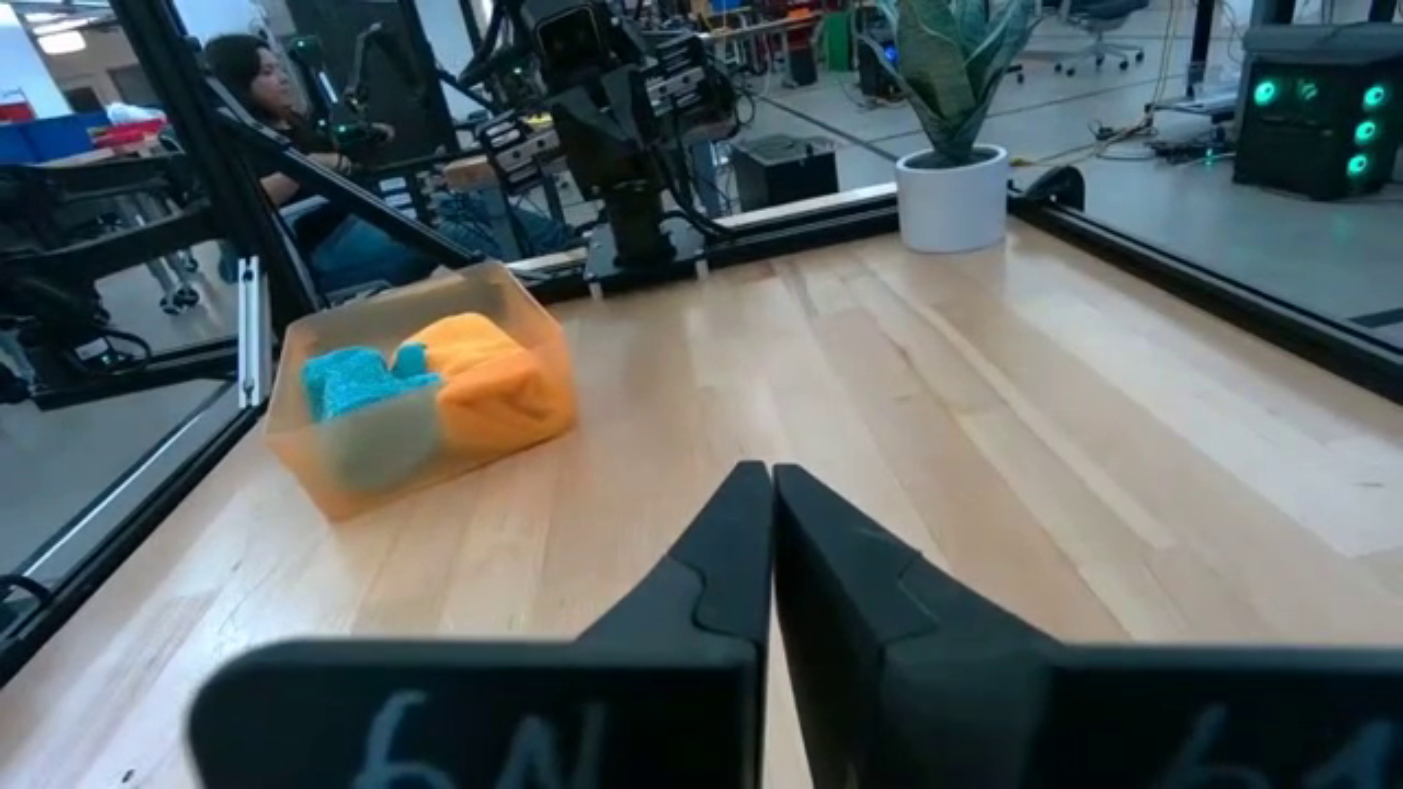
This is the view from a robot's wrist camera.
the orange towel @ [505, 402] breadth	6.7 centimeters
camera range to the orange towel @ [505, 402]	45.5 centimeters
